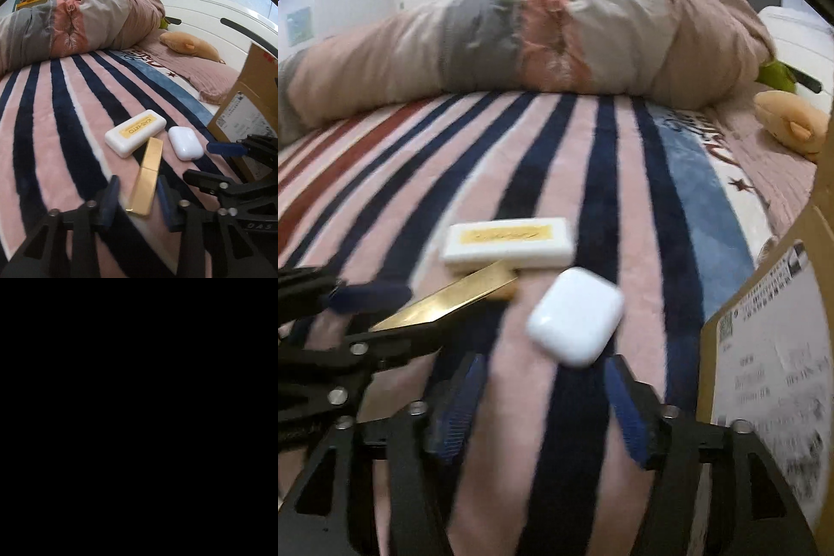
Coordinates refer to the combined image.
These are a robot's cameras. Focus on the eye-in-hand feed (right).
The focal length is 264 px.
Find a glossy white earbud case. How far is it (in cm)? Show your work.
Pixel: (575, 316)
Endpoints: (543, 297), (610, 338)
Size in pixels = sqrt((610 - 543)**2 + (338 - 297)**2) = 79 px
Physical size ~ 4.3 cm
Depth = focal length * physical size / size in pixels = 264 * 4.3 / 79 = 14.4 cm
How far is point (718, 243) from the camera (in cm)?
18.5
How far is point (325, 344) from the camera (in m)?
0.13
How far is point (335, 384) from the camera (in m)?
0.07
